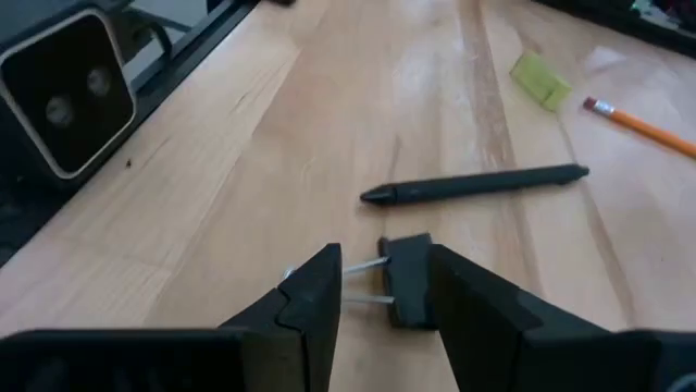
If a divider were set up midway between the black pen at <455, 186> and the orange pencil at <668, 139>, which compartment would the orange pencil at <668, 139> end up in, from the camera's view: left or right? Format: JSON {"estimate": "right"}
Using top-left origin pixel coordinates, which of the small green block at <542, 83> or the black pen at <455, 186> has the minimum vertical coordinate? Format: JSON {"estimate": "the small green block"}
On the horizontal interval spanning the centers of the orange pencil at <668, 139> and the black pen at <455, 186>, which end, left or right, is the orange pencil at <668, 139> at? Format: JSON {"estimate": "right"}
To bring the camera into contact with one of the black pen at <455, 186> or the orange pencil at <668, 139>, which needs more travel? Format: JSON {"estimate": "the orange pencil"}
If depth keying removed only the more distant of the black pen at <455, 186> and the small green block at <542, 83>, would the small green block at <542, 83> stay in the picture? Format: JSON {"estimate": "no"}
